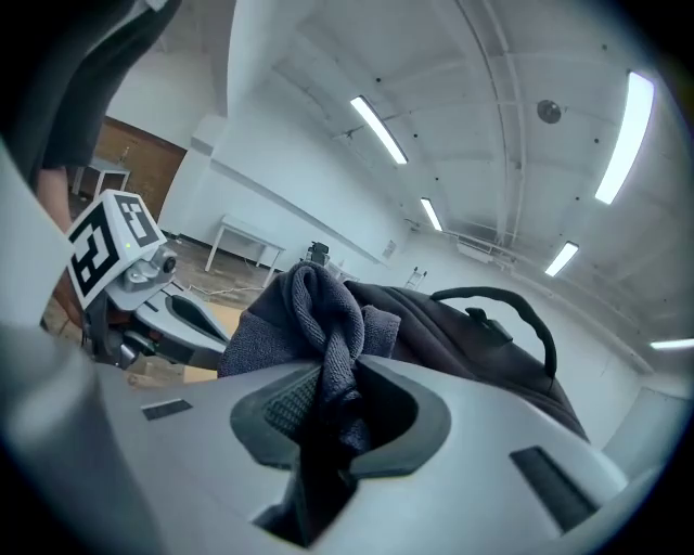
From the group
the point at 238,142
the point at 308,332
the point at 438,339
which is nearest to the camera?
the point at 308,332

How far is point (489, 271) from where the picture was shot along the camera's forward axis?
3446mm

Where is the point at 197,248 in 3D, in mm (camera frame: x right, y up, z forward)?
(-2515, 450, 2257)

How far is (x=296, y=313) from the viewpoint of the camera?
0.333 feet

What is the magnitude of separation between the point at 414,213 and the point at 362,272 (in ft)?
7.716

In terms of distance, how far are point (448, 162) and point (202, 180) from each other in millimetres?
4249

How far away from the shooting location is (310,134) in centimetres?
258.8

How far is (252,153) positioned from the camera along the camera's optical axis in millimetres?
2260

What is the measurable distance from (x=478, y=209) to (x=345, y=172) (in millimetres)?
3046

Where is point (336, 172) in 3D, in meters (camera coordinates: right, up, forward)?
(-0.159, 2.212, 3.219)

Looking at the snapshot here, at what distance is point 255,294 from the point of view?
7.412 feet

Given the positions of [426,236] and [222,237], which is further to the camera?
[426,236]

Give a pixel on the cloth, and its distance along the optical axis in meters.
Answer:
(316, 326), 0.101 meters

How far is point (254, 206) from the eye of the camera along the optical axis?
107.74 inches

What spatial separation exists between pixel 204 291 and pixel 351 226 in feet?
11.046

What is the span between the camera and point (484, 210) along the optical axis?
273.5cm

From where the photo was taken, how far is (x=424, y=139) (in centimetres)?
208.9

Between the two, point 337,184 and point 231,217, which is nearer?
point 231,217

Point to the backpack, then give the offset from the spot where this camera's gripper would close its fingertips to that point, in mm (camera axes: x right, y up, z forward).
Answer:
[477,337], offset (143, -11, 28)
